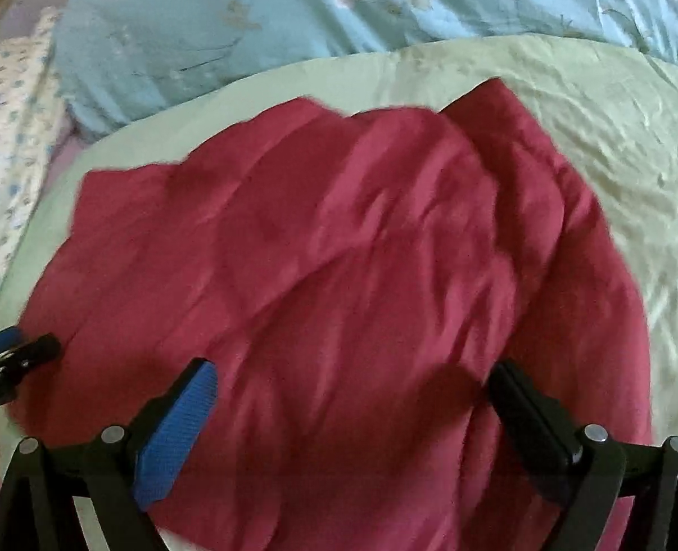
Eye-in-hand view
Let me check the distance from the point at (622, 218) to the point at (241, 459). [centimetres] Roughly is fine.
approx 29 centimetres
From the point at (388, 202), how far is the point at (617, 418)? [centimetres] Roughly is fine.
About 14 centimetres.
What's the camera depth reading for the point at (617, 418)? [centimetres] Roughly is fine.
Its depth is about 8 centimetres.
For this image, determine the depth of the point at (480, 38). [centimetres] Roughly is fine.
37 centimetres, roughly.
what is distance of the point at (622, 218) to the camera
[centimetres] Roughly is fine.
Estimated at 20 centimetres.
what's the real distance the point at (330, 257) to the point at (479, 63)
[centimetres] Roughly is fine.
That's roughly 38 centimetres.
What's the depth of the point at (479, 63) in this frame? [centimetres] Roughly is fine.
That's 36 centimetres.
